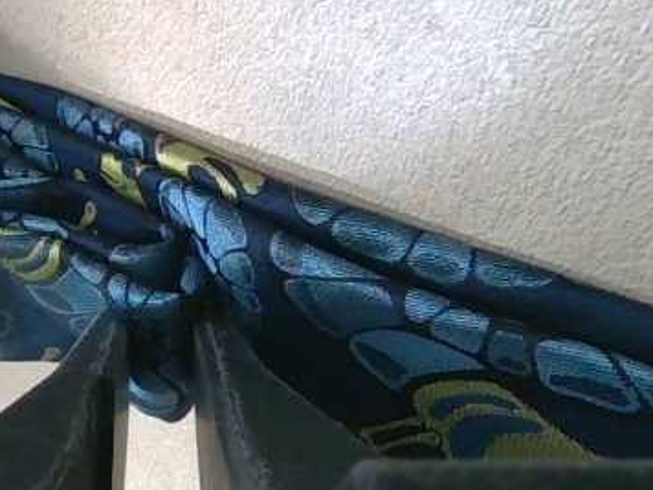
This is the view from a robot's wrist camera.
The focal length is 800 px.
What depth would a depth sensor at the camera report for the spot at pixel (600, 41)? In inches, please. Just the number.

3.6

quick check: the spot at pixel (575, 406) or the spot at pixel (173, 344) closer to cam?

spot at pixel (575, 406)

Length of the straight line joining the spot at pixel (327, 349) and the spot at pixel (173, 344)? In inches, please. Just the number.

1.1

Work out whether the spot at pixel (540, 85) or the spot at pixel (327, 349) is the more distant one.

spot at pixel (327, 349)

